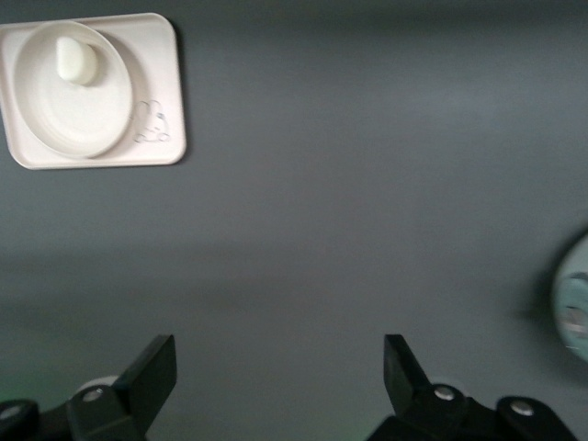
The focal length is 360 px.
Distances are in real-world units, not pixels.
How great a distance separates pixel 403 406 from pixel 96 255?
62.7 cm

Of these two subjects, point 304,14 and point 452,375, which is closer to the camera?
point 304,14

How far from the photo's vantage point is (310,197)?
55.4 centimetres

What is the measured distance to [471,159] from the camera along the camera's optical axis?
20.35 inches

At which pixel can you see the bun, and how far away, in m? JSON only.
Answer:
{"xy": [76, 60], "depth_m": 0.512}

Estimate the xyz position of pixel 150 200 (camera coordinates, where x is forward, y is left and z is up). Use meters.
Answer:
(0.584, 0.241, 0.035)

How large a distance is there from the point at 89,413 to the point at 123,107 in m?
0.556

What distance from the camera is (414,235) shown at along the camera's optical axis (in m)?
0.548

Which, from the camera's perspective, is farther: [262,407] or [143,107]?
[262,407]

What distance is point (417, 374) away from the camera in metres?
0.117

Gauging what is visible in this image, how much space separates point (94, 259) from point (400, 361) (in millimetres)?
627

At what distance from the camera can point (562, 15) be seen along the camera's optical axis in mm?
469

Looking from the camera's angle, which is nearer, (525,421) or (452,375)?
(525,421)

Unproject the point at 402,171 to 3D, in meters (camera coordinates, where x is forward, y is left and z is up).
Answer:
(0.531, -0.159, 0.076)

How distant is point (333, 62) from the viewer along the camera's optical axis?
51.1 centimetres

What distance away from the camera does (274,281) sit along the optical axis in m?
0.588

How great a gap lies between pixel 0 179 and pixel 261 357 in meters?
0.546

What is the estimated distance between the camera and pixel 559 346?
22.00 inches
